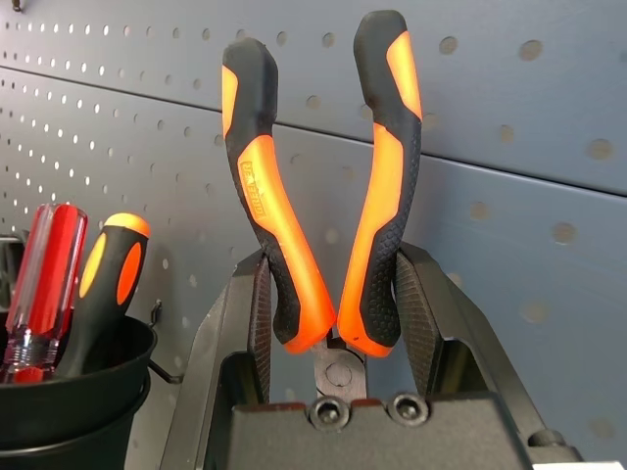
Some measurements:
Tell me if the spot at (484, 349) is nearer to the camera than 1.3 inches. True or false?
False.

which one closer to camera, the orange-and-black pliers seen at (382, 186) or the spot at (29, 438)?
The orange-and-black pliers seen at (382, 186).

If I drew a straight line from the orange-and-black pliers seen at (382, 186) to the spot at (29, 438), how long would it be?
6 inches.

